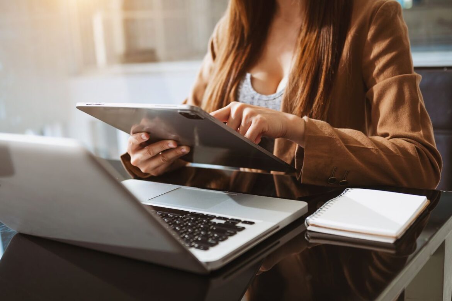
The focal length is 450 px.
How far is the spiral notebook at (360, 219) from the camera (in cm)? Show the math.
Opposite edges: (305, 225), (429, 202)
Real span ≈ 15.9 cm
Span in pixels = √((429 - 305)² + (225 - 202)²) = 126 px
Distance = focal length × real span / span in pixels = 450 × 15.9 / 126 = 56.8 cm
